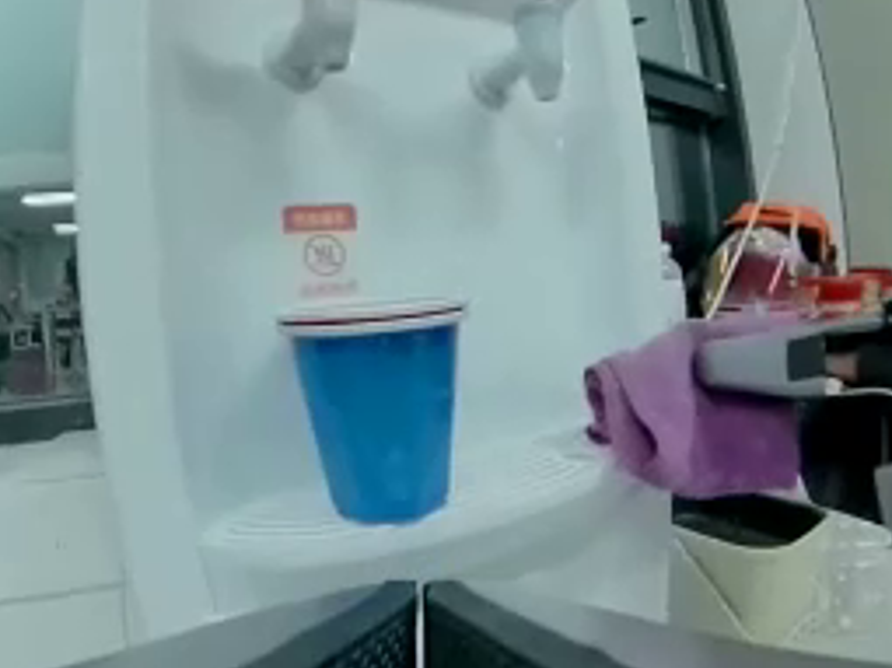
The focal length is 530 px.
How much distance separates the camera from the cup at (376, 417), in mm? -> about 179 millimeters
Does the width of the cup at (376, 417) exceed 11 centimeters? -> nope
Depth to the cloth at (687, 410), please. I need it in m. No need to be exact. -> about 0.26 meters
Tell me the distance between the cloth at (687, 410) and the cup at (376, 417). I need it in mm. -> about 176 millimeters
